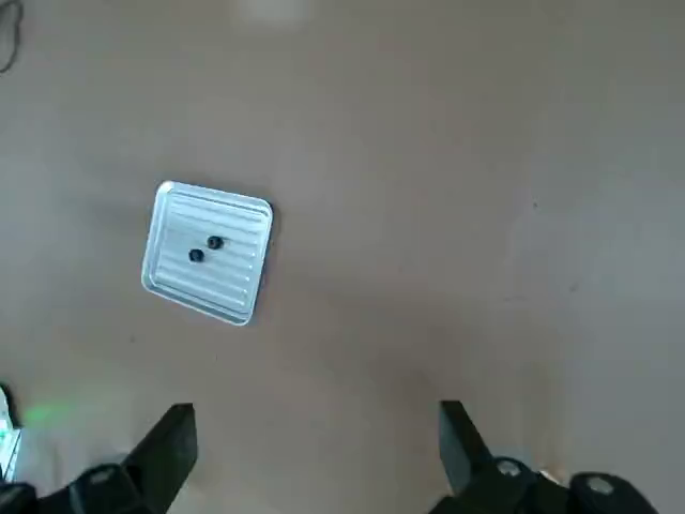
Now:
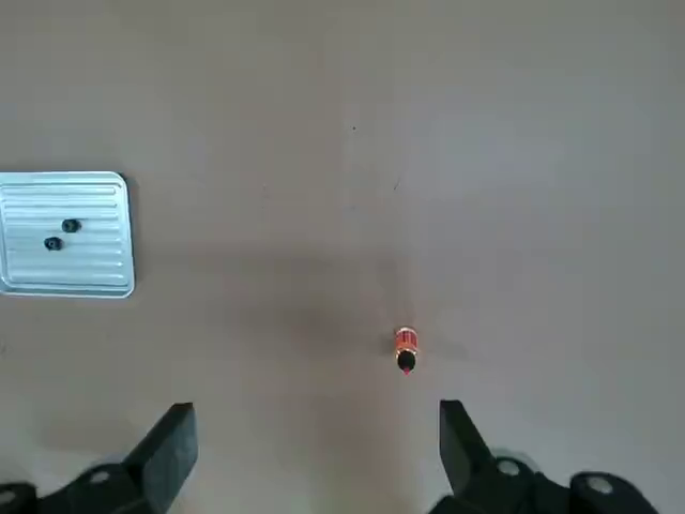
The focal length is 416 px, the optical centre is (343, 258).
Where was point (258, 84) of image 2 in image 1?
[432, 137]
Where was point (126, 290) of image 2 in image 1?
[244, 319]
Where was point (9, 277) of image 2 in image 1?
[154, 276]
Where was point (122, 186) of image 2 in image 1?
[268, 216]
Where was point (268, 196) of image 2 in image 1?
[411, 260]
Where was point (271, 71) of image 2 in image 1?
[449, 125]
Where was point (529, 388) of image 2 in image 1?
out of view
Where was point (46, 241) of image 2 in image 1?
[191, 251]
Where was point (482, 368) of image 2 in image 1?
out of view
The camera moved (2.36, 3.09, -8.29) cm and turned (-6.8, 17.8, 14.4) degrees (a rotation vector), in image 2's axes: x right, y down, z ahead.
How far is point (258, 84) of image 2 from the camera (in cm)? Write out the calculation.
Match in image 1: (432, 137)
Lens distortion: small
Without the rotation = (432, 137) rotated by (6.8, -17.8, -14.4) degrees = (263, 80)
Disparity in x = 263 - 258 = 5 px, too small to triangulate
Depth: about 59.2 cm
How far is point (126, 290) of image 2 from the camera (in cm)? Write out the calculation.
Match in image 1: (244, 319)
Lens distortion: small
Without the rotation = (244, 319) rotated by (6.8, -17.8, -14.4) degrees = (111, 317)
Disparity in y = 317 - 290 = 27 px
Pixels from centre = 317 - 258 = 59 px
Depth = (focal length * move down - pixels from centre * move ahead) / disparity = (416 * 3.09 - 59 * (-8.29)) / 27 = (1285.44 - (-489.11)) / 27 = 1774.55 / 27 = 65.7 cm
